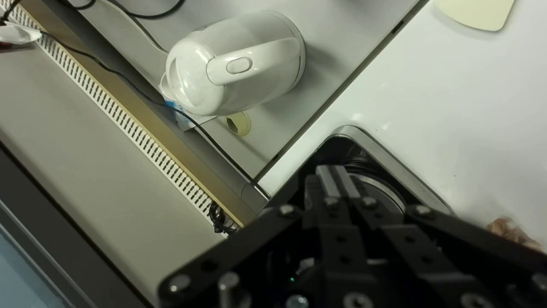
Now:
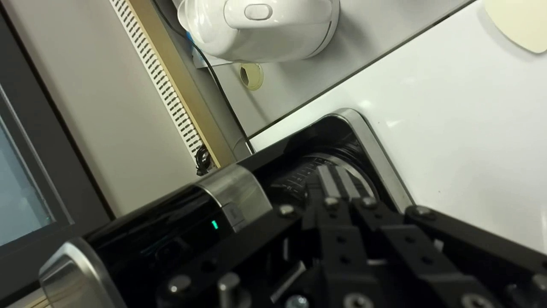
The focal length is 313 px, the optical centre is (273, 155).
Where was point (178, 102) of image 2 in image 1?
[177, 167]
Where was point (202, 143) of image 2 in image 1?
[212, 200]
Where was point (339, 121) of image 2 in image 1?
[342, 139]
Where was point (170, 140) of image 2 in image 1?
[178, 205]
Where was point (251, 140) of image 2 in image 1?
[259, 182]
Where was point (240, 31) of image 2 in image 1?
[227, 86]
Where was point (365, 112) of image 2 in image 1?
[360, 124]
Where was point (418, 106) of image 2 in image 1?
[407, 105]
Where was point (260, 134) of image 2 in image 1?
[267, 174]
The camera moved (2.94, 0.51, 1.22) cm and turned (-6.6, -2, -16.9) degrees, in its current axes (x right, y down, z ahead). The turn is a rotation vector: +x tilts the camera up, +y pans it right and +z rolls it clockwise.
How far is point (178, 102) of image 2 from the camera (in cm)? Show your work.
Same point in image 1: (177, 167)
Lens distortion: small
With the camera's turn undone = (177, 167) rotated by (6.6, 2, 16.9) degrees = (194, 105)
Parallax in x = 194 - 178 = 16 px
Pixels from centre = 194 - 273 = -79 px
Depth = (focal length * move right - pixels from centre * move ahead) / parallax = (313 * 2.94 - (-79) * 1.22) / 16 = (920.22 - (-96.38)) / 16 = 1016.6 / 16 = 63.5 cm
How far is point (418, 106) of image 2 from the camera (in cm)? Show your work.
Same point in image 1: (407, 105)
Lens distortion: small
With the camera's turn undone = (407, 105) rotated by (6.6, 2, 16.9) degrees = (437, 111)
Parallax in x = 437 - 418 = 19 px
Pixels from centre = 437 - 273 = 164 px
Depth = (focal length * move right - pixels from centre * move ahead) / parallax = (313 * 2.94 - 164 * 1.22) / 19 = (920.22 - 200.08) / 19 = 720.14 / 19 = 37.9 cm
